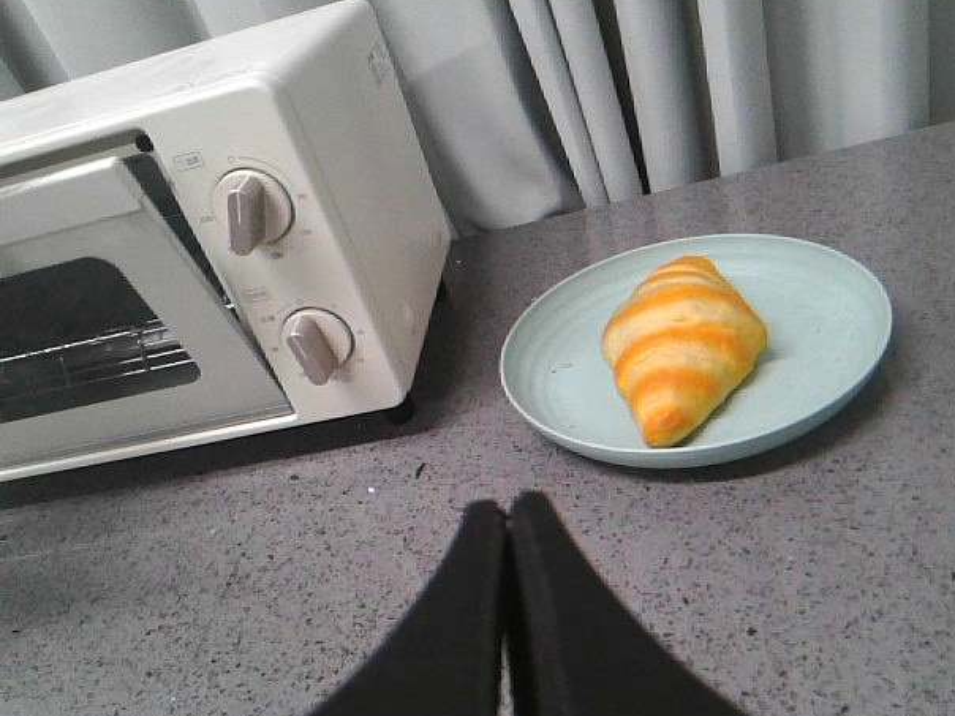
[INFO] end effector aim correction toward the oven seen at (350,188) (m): left by 0.080, up by 0.005
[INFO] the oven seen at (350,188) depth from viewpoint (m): 0.402
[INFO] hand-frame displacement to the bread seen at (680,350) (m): right by 0.083, down by 0.062, forward by 0.245
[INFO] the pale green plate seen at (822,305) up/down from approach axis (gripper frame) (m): down by 0.057
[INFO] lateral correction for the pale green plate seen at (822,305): right
